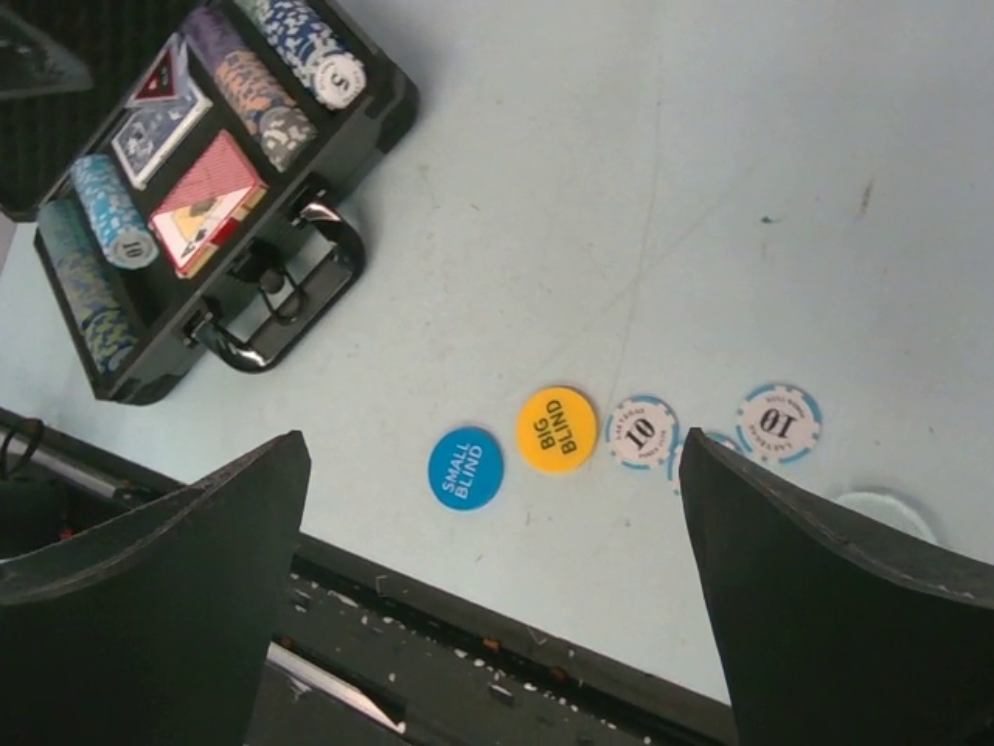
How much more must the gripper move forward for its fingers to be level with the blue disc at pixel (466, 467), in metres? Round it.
Approximately 0.13 metres.
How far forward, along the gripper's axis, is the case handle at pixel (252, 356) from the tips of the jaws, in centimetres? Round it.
Around 23 centimetres to go.
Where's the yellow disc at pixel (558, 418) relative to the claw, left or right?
From what I can see, right.
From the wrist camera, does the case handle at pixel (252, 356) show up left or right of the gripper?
Left, that's it.
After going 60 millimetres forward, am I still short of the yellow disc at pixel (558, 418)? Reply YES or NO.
YES
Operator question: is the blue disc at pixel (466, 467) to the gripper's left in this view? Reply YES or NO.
YES
